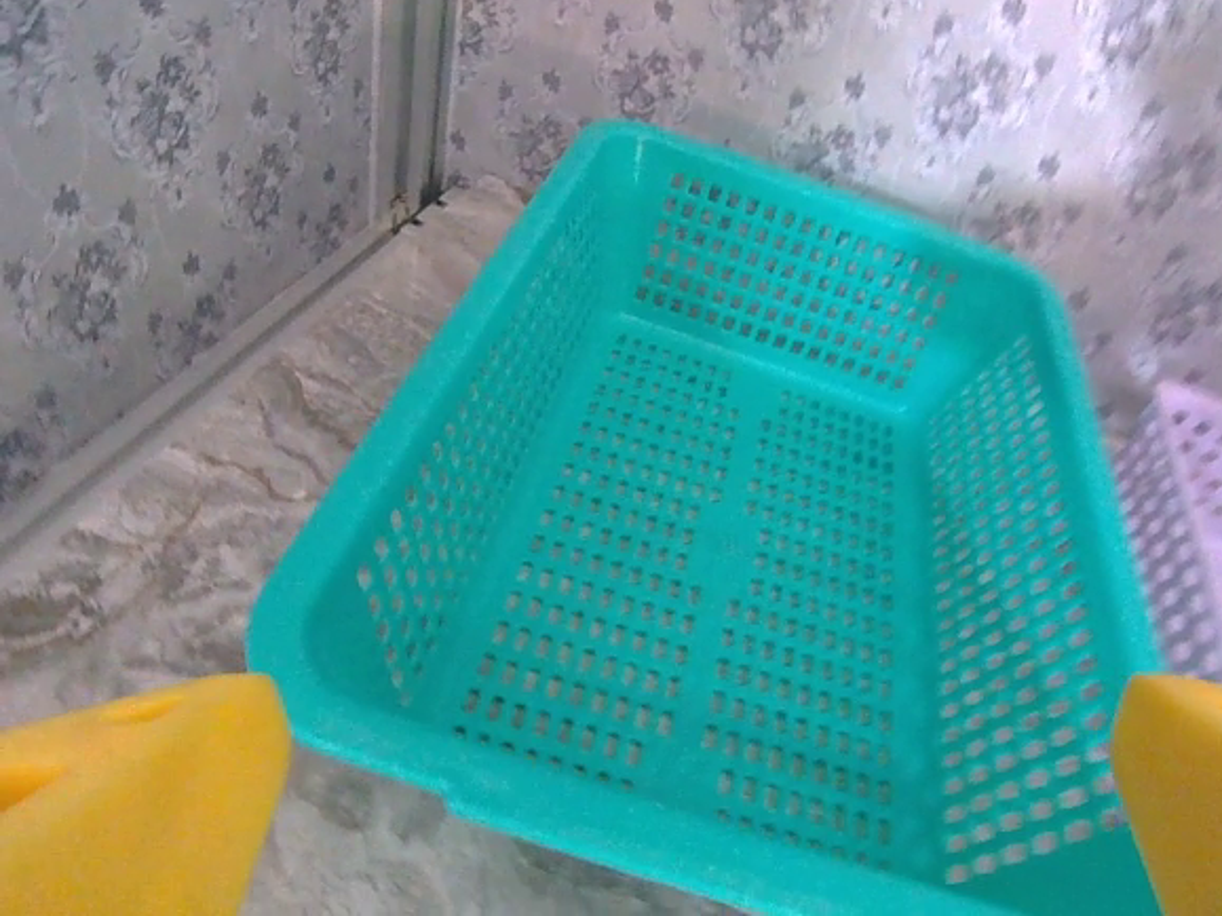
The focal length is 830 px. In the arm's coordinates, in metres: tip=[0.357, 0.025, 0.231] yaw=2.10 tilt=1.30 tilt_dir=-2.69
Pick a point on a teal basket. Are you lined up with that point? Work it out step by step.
Teal basket: at (714, 568)
Where the gripper would land, going straight down: below the image
Gap right in the image ~ 0.065 m
Gap up in the image ~ 0.186 m
Image right, in the arm's axes = (cos(yaw), sin(yaw)) = (cos(2.10), sin(2.10)) = (-0.505, 0.863)
Image up, in the arm's axes = (-sin(yaw), cos(yaw)) = (-0.863, -0.505)
Move = gap right * image right + gap up * image up = 0.065 * (-0.505, 0.863) + 0.186 * (-0.863, -0.505) = (-0.193, -0.038) m
Target = tip + move = (0.357, 0.025) + (-0.193, -0.038) = (0.164, -0.013) m
Distance to move = sqrt((-0.193)**2 + (-0.038)**2) = 0.197 m
Lined up (within 0.02 m)? 0.197 >= 0.02, so no
